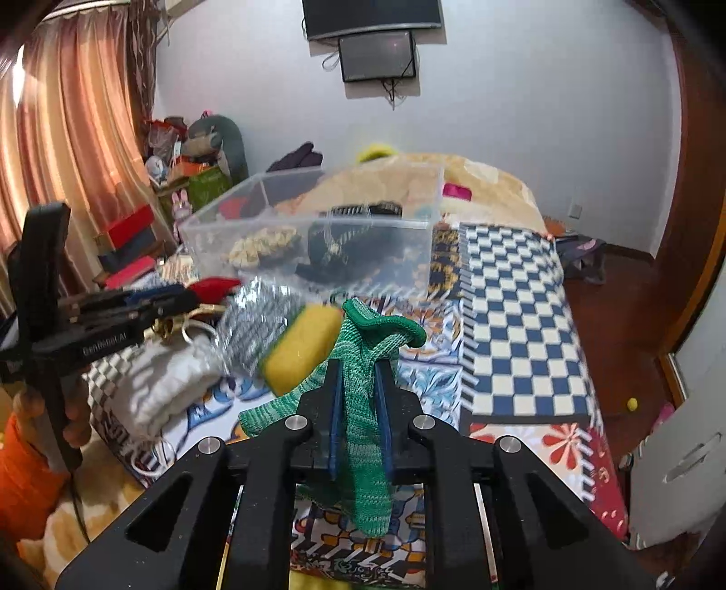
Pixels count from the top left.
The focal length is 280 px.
nearer item, the spot at pixel (312, 402) vs the spot at pixel (296, 69) ... the spot at pixel (312, 402)
nearer item, the spot at pixel (398, 479) vs the spot at pixel (224, 413) ... the spot at pixel (398, 479)
nearer item, the spot at pixel (227, 271) vs the spot at pixel (305, 68) ... the spot at pixel (227, 271)
the spot at pixel (308, 108) distance from lens ... 137.1cm
